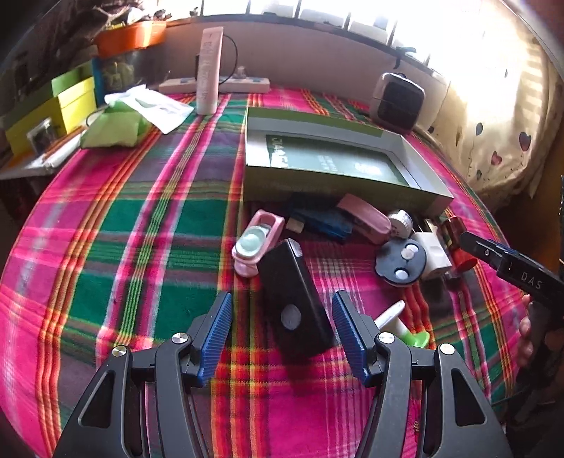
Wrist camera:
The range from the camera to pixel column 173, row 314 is 113 mm.
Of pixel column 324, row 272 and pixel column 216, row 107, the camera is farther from pixel column 216, row 107.
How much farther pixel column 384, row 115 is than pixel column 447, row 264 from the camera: 235 mm.
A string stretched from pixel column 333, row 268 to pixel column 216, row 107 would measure 304 mm.
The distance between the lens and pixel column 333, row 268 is 152 mm.
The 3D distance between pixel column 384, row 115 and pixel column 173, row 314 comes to 510 mm.
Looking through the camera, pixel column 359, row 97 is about 521 mm away.
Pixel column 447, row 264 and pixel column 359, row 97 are 591 mm apart.
